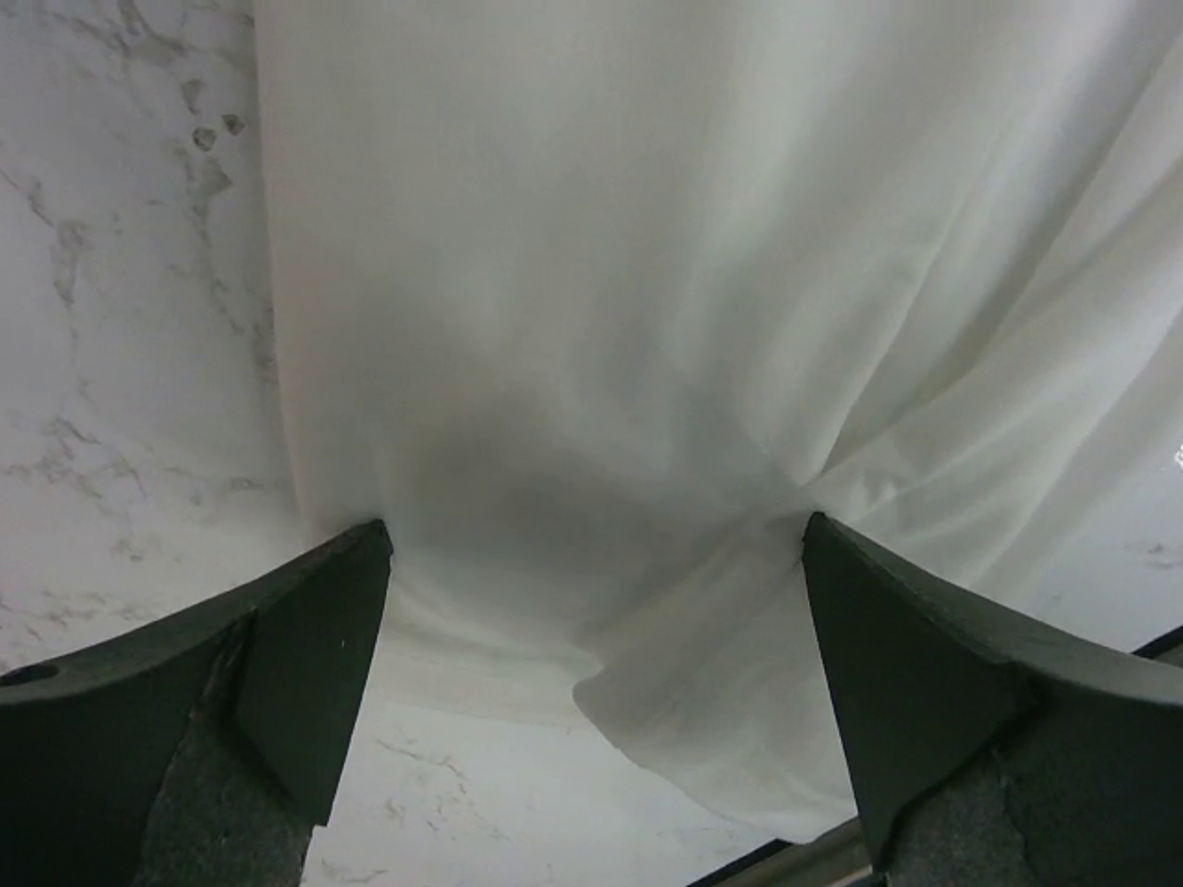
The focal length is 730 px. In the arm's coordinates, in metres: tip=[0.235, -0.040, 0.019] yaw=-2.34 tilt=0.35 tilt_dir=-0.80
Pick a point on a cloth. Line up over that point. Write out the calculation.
Cloth: at (647, 281)
Where the gripper would land: (594, 518)
Error right in the picture ≈ 0.011 m
Error up in the picture ≈ 0.051 m
Picture right, in the arm's axes = (cos(yaw), sin(yaw)) = (cos(-2.34), sin(-2.34)) = (-0.696, -0.718)
Picture up, in the arm's axes = (-sin(yaw), cos(yaw)) = (0.718, -0.696)
Move = error right × picture right + error up × picture up = 0.011 × (-0.696, -0.718) + 0.051 × (0.718, -0.696) = (0.029, -0.043) m
Target = tip + move = (0.235, -0.040) + (0.029, -0.043) = (0.264, -0.083) m
Distance to move = √(0.029² + (-0.043)²) = 0.052 m
Lined up before moving (within 0.02 m)? 0.052 ≥ 0.02, so no
